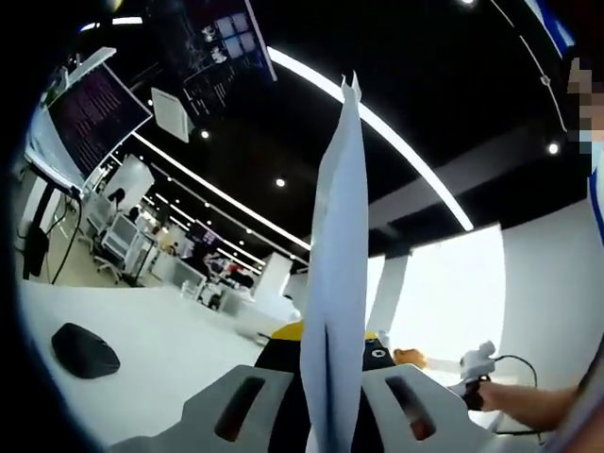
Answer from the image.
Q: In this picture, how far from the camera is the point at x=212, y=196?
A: 4.8 meters.
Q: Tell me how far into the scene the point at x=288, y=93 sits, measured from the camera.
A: 2.0 meters.
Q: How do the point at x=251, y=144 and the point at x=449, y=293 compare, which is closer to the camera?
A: The point at x=449, y=293.
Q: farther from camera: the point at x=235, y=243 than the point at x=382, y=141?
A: Yes.
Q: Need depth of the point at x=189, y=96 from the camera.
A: 0.4 meters.
